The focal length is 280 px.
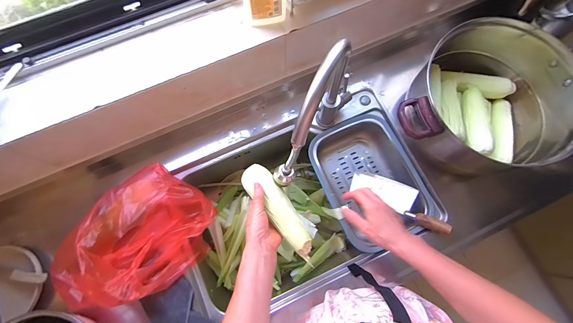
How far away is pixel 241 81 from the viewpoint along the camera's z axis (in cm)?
65.3

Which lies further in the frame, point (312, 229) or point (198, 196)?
point (198, 196)

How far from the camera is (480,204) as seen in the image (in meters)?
1.367

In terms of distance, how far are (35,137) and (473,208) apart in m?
1.736

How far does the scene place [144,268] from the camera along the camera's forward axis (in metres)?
0.598

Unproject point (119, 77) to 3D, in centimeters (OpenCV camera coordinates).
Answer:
(-36.2, -18.1, 59.9)

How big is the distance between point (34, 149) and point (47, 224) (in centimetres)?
33.7

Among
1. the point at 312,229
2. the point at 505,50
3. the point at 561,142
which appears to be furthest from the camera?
the point at 505,50

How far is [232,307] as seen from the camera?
0.422 metres

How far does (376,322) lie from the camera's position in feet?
1.359

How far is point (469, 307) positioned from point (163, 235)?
0.625 metres

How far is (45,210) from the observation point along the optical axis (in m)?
0.816

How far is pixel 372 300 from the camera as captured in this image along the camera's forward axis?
0.462 metres

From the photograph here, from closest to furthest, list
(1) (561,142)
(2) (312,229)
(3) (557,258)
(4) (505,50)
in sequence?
(2) (312,229), (1) (561,142), (4) (505,50), (3) (557,258)

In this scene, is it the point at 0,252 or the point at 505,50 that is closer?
the point at 0,252

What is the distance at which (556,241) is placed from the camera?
3.680 feet

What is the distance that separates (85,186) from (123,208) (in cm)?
43.6

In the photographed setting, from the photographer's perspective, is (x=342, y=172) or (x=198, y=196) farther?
(x=342, y=172)

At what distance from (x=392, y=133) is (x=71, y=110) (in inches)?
30.11

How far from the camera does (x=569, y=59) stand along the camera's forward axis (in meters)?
0.598

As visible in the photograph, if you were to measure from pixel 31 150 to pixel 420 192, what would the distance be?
92.3cm

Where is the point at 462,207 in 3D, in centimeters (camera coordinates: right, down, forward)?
(93.6, 24.4, 146.3)

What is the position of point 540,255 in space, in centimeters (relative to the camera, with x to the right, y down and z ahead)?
(112.6, 41.6, 122.1)
